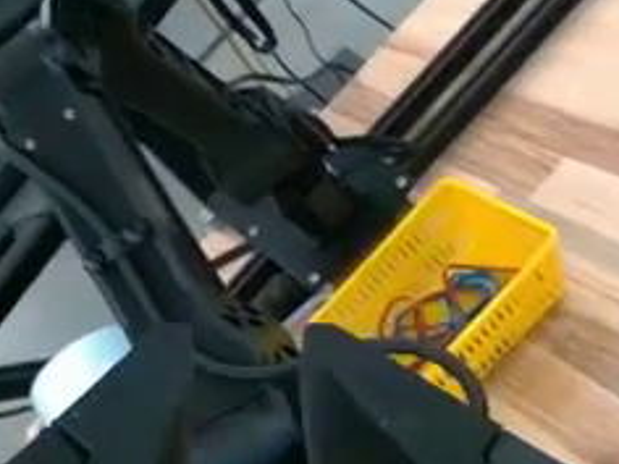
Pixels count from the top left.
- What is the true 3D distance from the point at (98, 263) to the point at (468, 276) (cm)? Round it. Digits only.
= 34
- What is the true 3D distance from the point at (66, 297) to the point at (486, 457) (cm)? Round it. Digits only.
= 249
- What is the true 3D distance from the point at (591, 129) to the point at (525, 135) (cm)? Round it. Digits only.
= 5
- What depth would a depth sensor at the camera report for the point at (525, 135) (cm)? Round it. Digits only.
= 71
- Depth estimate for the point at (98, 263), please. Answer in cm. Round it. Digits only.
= 36
